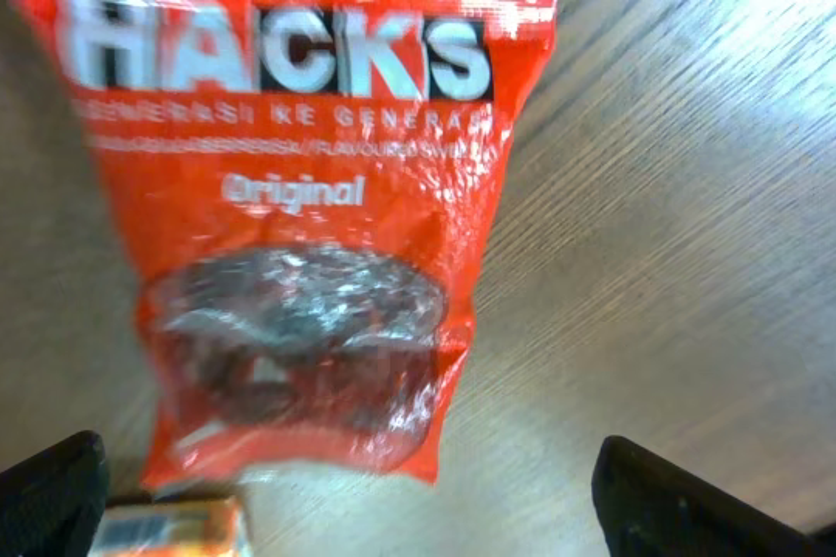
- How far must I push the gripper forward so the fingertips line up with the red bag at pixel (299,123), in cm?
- 3.9 cm.
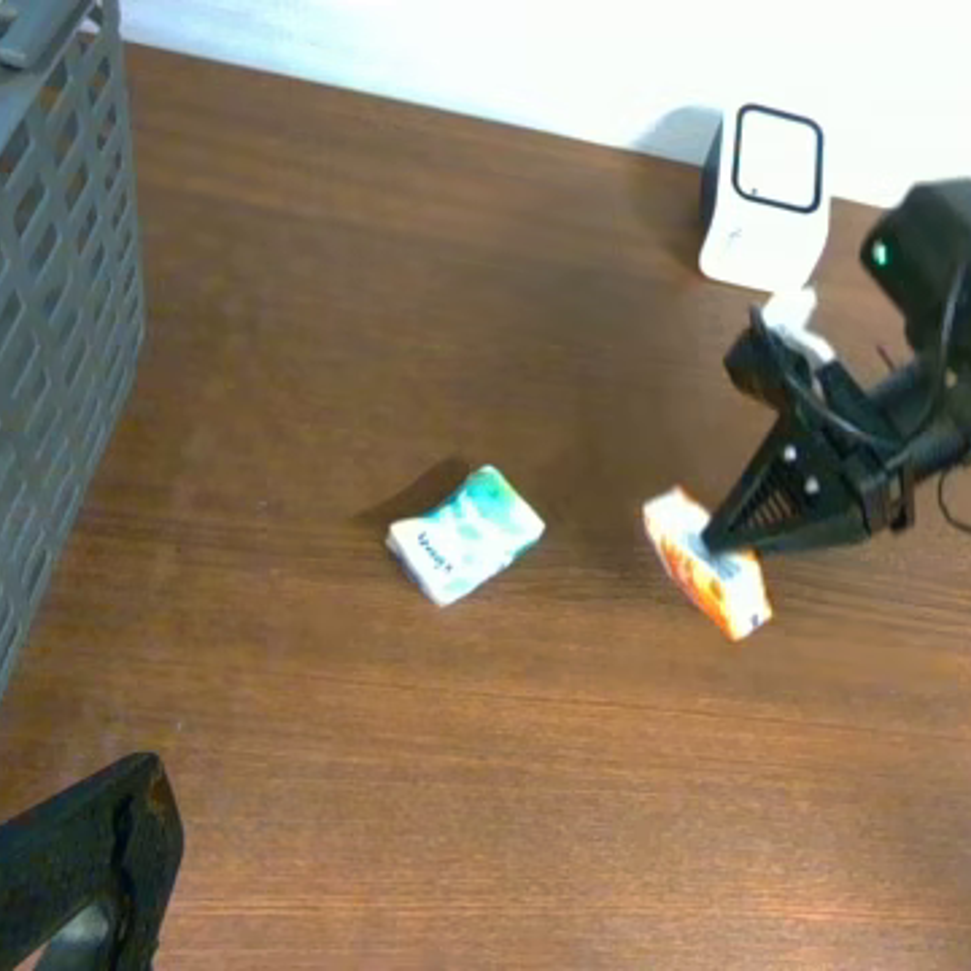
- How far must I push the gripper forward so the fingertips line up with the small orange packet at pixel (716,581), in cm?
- 32.5 cm.
